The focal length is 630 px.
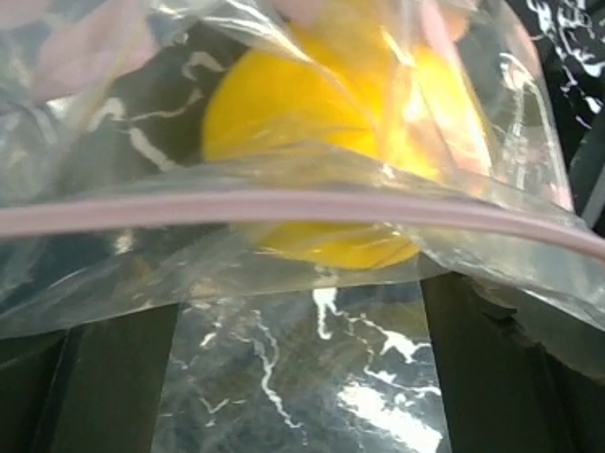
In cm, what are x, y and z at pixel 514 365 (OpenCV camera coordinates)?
(3.1, 2.0, 9.4)

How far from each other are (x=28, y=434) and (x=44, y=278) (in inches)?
3.79

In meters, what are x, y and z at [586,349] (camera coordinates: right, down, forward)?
(0.038, 0.016, 0.085)

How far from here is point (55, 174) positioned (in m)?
0.161

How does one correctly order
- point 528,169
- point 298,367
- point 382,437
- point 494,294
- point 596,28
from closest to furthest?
point 494,294, point 528,169, point 298,367, point 382,437, point 596,28

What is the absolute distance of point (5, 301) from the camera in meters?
0.155

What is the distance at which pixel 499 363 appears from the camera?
0.099 metres

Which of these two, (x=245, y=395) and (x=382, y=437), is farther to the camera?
(x=382, y=437)

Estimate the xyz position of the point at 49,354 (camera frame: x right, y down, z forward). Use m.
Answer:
(-0.031, 0.016, 0.079)

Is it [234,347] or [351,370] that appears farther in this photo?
[351,370]

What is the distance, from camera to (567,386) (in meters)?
0.076

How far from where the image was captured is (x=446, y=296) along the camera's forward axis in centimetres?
13.1

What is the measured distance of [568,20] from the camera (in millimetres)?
271

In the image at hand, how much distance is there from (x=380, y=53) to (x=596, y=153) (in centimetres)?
17.9

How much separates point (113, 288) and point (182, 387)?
92mm

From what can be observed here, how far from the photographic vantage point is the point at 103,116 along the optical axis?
16.6 centimetres

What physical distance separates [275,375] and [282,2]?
4.56 inches

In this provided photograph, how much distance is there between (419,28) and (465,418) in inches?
3.97

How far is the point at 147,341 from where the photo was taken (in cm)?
12.1

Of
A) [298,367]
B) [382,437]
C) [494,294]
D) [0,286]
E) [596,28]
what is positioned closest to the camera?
[494,294]

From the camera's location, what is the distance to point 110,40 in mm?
156

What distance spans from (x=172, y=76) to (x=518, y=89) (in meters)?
0.100

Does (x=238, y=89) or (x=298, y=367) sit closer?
(x=238, y=89)
